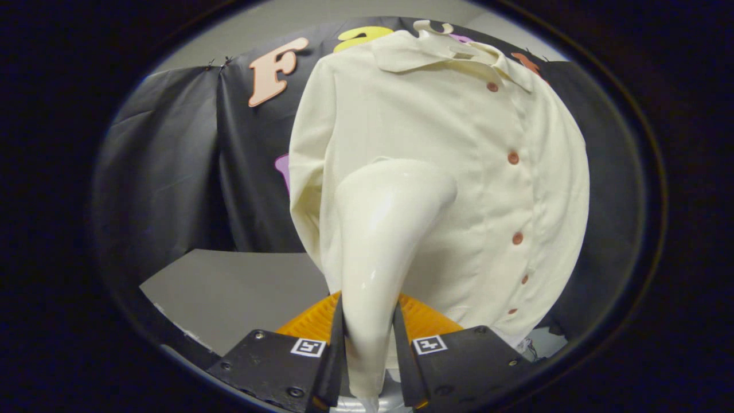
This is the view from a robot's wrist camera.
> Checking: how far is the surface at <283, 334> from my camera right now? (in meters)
About 0.071 m.
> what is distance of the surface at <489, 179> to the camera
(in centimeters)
16.8 cm from the camera.
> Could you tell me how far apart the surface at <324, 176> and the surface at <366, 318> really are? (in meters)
Close to 0.158 m.
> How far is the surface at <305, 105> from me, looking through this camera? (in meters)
The surface at <305, 105> sits about 0.175 m away.
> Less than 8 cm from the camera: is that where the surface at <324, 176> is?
No.
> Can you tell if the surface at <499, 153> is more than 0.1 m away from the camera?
Yes.
